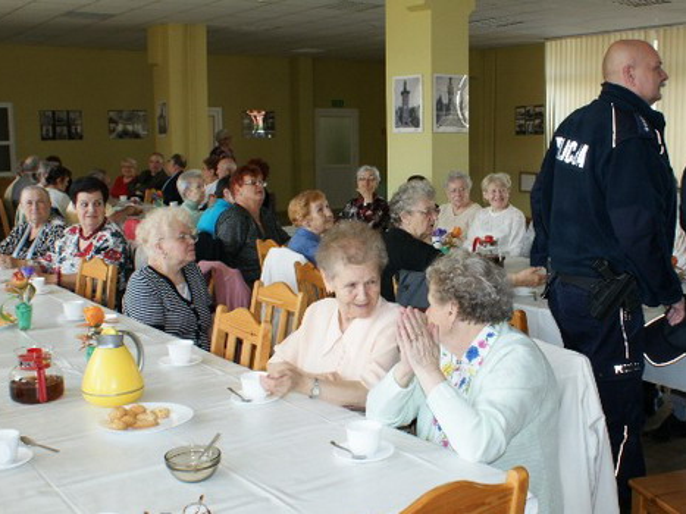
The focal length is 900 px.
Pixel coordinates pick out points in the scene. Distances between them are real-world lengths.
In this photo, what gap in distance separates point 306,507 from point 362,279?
110 cm

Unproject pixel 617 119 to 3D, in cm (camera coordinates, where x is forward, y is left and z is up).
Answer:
(280, -88, 44)

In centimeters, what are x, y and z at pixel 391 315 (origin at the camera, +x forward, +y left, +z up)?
(276, -15, -18)

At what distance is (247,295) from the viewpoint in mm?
4447

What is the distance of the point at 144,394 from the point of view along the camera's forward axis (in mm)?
2611

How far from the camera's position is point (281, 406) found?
244 centimetres

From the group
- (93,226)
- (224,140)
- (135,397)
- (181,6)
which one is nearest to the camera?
(135,397)

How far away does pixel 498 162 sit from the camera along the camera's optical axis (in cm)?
1532

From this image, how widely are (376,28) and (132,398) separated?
9.95m

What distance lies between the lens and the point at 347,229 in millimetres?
2862

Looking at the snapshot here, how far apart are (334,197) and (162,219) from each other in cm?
1358

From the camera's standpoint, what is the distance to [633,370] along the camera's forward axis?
9.47ft

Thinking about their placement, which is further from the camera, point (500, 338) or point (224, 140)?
point (224, 140)

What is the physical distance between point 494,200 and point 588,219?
3496 mm

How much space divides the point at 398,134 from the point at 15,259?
3.73 m

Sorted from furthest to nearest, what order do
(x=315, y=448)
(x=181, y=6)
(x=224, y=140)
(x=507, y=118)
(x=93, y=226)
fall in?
(x=507, y=118)
(x=224, y=140)
(x=181, y=6)
(x=93, y=226)
(x=315, y=448)

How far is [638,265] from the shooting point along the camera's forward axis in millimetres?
2746

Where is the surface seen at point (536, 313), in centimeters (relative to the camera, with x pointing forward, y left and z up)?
(368, -81, -24)

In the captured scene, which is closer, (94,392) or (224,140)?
(94,392)

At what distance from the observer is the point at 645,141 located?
277 centimetres

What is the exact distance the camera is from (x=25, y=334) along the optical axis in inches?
137

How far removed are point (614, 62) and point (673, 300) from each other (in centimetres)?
81

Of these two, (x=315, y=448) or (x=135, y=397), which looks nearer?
(x=315, y=448)
